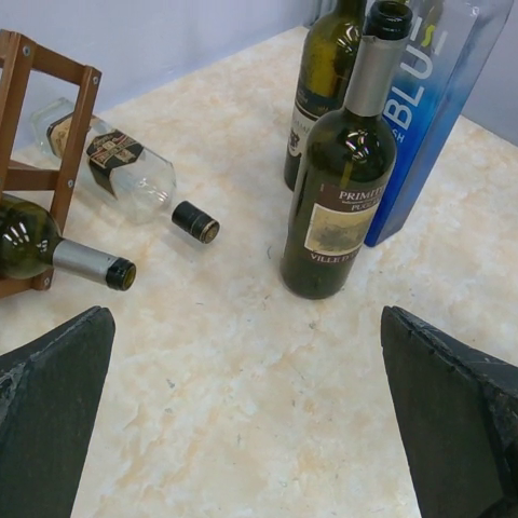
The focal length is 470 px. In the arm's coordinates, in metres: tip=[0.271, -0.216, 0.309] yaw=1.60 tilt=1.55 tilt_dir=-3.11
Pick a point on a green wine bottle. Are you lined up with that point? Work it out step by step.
Green wine bottle: pixel (330, 42)
Spot straight below the gripper: (236, 510)
Offset right in the image ~ 0.083 m
Offset up in the image ~ 0.360 m
Image right, in the arm's axes = (cos(yaw), sin(yaw)) = (cos(1.60), sin(1.60)) = (-0.029, 1.000)
Image up, in the arm's axes = (-sin(yaw), cos(yaw)) = (-1.000, -0.029)
Move = offset right * image right + offset up * image up = 0.083 * (-0.029, 1.000) + 0.360 * (-1.000, -0.029) = (-0.362, 0.073) m
Goal = tip + move = (0.271, -0.216) + (-0.362, 0.073) = (-0.091, -0.143) m
Distance to move = sqrt((-0.362)**2 + 0.073**2) = 0.369 m
Lined up (within 0.02 m)? 0.369 >= 0.02, so no
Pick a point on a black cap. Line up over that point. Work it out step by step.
Black cap: pixel (387, 24)
Spot straight below the gripper: (236, 510)
Offset right in the image ~ 0.086 m
Offset up in the image ~ 0.212 m
Image right, in the arm's axes = (cos(yaw), sin(yaw)) = (cos(1.60), sin(1.60)) = (-0.029, 1.000)
Image up, in the arm's axes = (-sin(yaw), cos(yaw)) = (-1.000, -0.029)
Move = offset right * image right + offset up * image up = 0.086 * (-0.029, 1.000) + 0.212 * (-1.000, -0.029) = (-0.214, 0.080) m
Goal = tip + move = (0.271, -0.216) + (-0.214, 0.080) = (0.057, -0.136) m
Distance to move = sqrt((-0.214)**2 + 0.080**2) = 0.228 m
Already lined up (within 0.02 m)? 0.228 >= 0.02, so no
